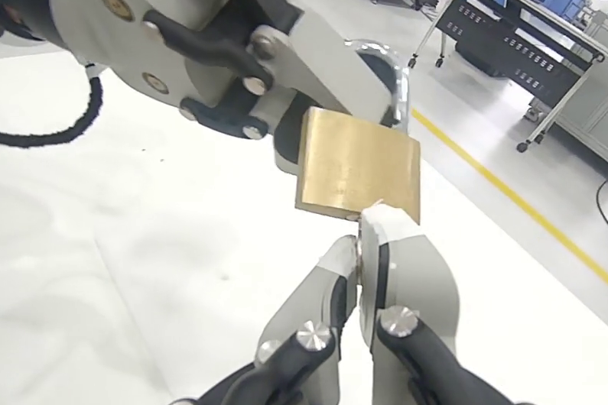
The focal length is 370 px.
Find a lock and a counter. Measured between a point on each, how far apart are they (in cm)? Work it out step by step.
Lock: at (359, 163), depth ≈ 12.8 cm
Counter: at (38, 230), depth ≈ 28.5 cm
Gap in the image plane ≈ 25.8 cm
Depth gap = 28.5 - 12.8 = 15.7 cm
Straight-line distance = sqrt(gap in the image plane^2 + depth gap^2) = sqrt(25.8^2 + 15.7^2) = 30.2 cm
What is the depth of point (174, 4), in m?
0.108
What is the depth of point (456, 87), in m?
2.818
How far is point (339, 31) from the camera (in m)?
2.784
